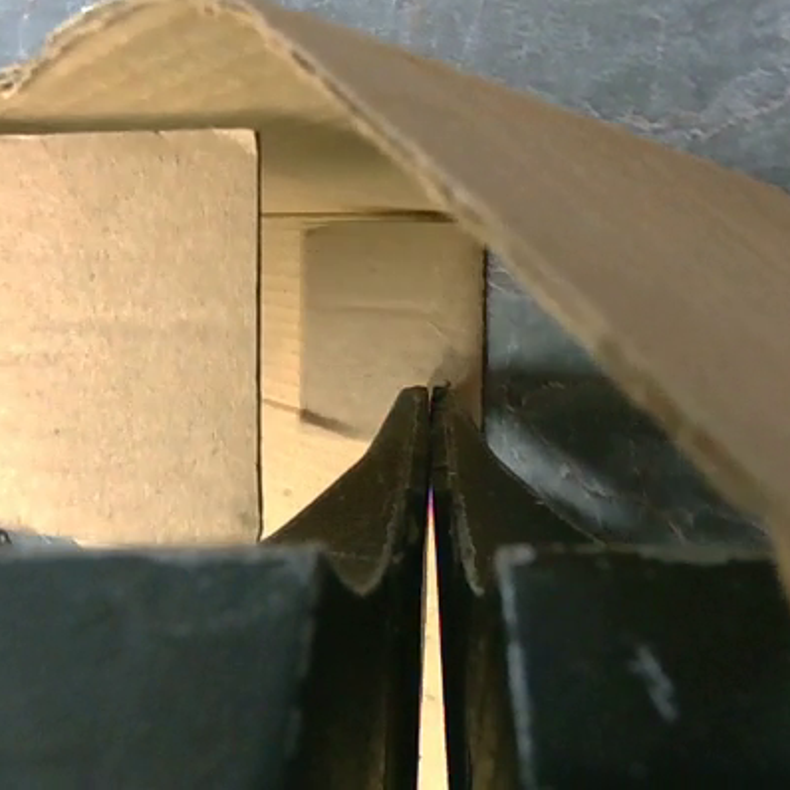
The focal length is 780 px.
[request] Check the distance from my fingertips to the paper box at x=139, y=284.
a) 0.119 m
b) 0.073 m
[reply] b
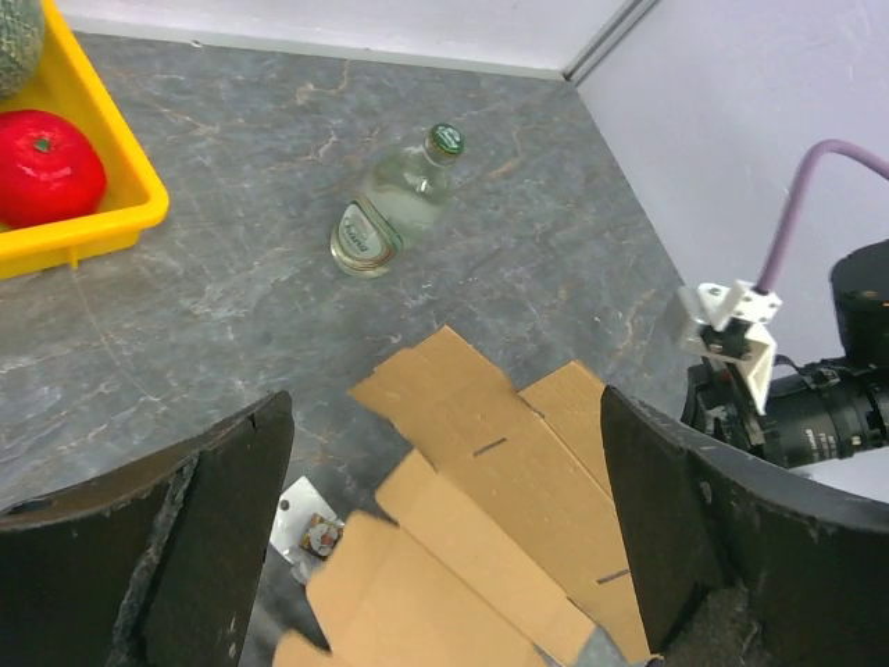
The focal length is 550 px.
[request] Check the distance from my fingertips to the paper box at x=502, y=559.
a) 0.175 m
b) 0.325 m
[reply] b
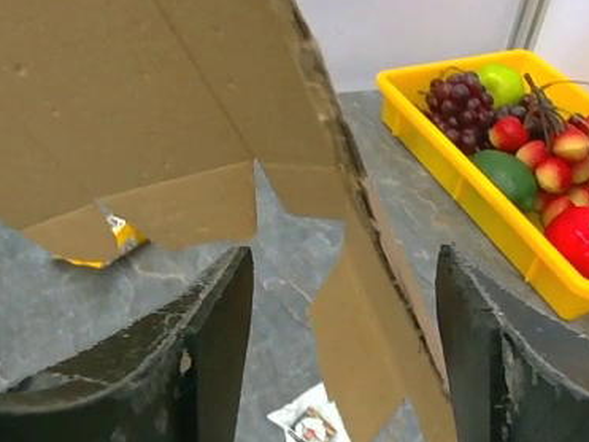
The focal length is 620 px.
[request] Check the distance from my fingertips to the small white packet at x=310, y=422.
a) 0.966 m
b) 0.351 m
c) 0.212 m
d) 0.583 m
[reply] b
